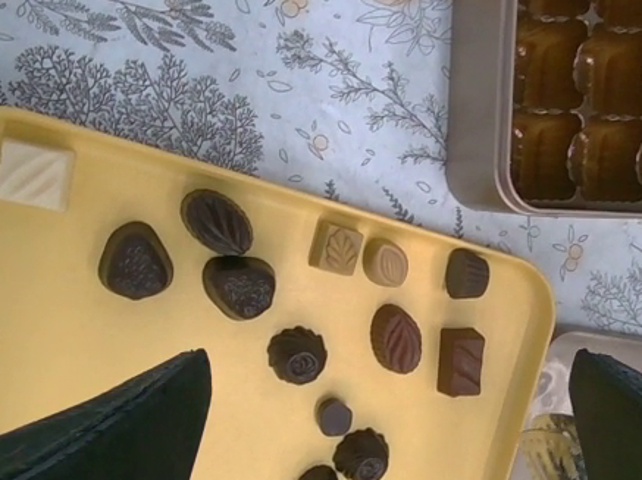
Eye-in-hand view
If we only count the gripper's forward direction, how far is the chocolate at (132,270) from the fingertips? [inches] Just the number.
3.8
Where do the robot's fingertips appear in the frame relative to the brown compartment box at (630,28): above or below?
below
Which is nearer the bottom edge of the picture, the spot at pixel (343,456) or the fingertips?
the spot at pixel (343,456)
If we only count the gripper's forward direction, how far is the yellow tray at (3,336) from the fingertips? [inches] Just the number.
3.0
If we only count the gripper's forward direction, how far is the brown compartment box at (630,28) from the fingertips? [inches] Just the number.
8.6
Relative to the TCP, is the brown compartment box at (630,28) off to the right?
yep
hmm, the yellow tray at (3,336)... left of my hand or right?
left
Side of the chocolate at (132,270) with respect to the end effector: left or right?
left
